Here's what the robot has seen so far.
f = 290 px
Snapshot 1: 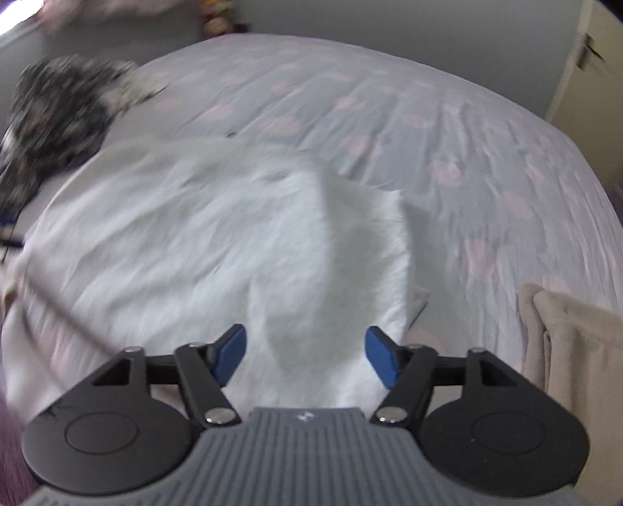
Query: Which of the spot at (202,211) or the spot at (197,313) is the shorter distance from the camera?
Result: the spot at (197,313)
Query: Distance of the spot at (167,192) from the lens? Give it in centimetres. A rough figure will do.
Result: ~31 cm
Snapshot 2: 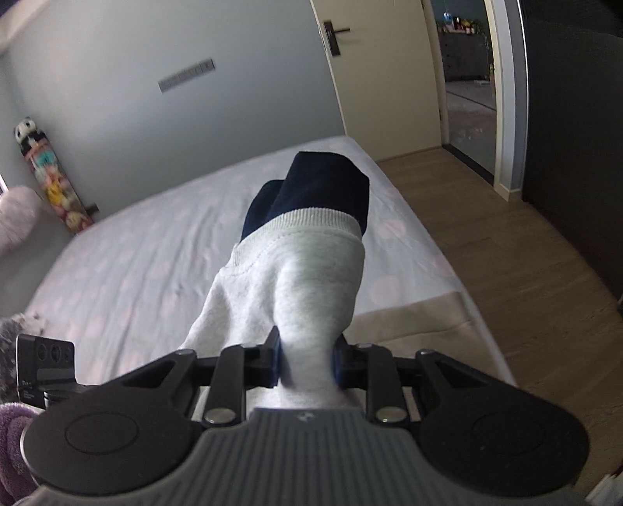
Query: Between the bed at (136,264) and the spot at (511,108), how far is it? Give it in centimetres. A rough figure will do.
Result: ~181 cm
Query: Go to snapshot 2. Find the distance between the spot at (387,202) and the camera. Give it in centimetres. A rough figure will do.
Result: ~79 cm
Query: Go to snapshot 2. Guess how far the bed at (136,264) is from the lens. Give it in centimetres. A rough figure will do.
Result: ~90 cm
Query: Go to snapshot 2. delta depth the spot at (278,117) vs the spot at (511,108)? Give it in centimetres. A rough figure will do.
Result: ~83 cm
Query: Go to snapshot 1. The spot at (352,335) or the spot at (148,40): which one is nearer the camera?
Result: the spot at (352,335)
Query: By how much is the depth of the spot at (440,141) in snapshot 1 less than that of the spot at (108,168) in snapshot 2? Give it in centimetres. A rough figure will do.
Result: 150 cm
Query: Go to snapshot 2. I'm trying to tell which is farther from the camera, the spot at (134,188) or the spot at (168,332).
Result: the spot at (134,188)
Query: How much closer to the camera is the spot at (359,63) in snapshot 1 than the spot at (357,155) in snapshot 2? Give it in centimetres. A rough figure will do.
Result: 31 cm
